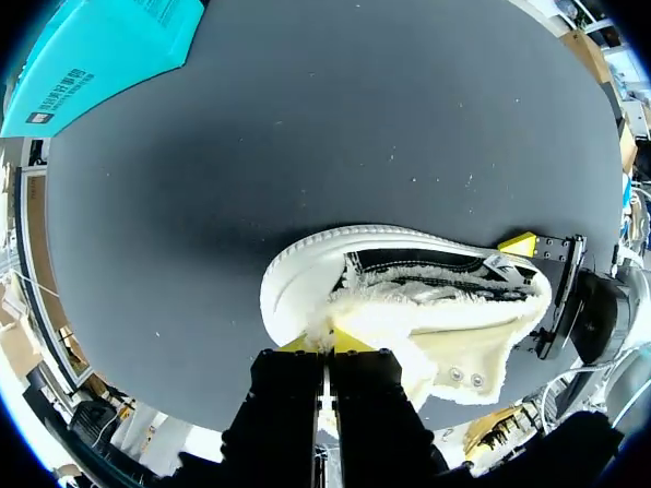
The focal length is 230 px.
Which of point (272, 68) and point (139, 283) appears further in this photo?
point (139, 283)

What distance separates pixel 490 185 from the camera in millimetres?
162

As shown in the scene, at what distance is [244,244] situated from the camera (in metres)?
0.174

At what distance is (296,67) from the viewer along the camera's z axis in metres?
0.144

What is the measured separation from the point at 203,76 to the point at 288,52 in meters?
0.078

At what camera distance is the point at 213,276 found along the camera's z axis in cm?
18.1

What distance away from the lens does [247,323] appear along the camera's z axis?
0.191 m

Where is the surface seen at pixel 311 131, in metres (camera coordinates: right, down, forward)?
(-0.010, -0.083, 0.156)

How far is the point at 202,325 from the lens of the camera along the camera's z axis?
192 mm

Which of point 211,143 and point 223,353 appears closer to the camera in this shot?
point 211,143

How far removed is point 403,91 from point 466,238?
0.134 metres

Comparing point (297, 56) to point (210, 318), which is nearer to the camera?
point (297, 56)

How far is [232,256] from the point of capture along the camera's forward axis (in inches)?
6.95

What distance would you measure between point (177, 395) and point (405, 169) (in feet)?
1.265

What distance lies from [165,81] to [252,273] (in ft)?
0.692

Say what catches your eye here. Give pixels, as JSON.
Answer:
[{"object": "fleecy tongue", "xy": [353, 318]}]

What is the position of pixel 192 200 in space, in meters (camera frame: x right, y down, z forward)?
(-0.110, -0.036, 0.167)

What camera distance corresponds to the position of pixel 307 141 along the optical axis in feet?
0.518
